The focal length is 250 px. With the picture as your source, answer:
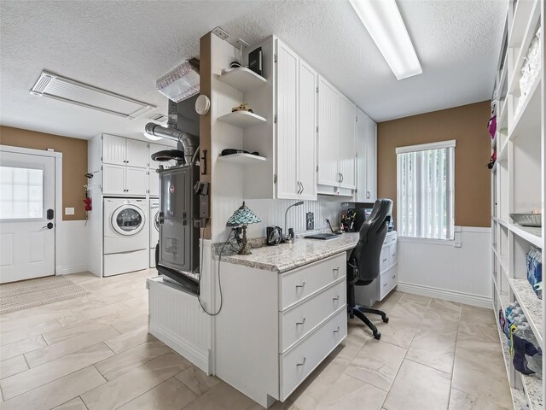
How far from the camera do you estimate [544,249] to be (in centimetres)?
78

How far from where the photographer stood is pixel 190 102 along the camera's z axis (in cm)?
247

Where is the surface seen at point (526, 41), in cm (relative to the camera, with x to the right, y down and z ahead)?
(112, -72, 113)

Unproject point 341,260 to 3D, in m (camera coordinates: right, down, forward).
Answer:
(0.57, 0.46, 2.13)

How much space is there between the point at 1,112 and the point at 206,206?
371 centimetres

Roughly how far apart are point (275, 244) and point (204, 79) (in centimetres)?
148

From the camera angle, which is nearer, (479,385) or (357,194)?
(479,385)

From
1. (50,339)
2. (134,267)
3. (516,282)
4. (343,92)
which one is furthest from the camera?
(134,267)

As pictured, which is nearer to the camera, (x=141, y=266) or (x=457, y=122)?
(x=457, y=122)

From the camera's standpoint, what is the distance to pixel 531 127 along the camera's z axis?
127 cm

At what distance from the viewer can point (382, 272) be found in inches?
121

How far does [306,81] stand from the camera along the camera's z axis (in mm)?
2342

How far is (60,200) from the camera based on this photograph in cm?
450

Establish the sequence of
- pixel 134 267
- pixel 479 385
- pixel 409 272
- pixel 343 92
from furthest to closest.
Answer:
pixel 134 267 > pixel 409 272 > pixel 343 92 > pixel 479 385

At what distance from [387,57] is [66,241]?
561 cm

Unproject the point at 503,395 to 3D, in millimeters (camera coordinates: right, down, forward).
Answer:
(1469, 1214, 1621)

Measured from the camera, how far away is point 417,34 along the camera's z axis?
6.46ft

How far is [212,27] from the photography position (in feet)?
6.09

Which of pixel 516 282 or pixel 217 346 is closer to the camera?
pixel 516 282

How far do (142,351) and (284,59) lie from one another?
2693 millimetres

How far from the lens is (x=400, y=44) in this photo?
6.78 feet

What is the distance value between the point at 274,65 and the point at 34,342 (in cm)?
319

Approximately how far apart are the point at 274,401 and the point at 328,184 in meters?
1.92
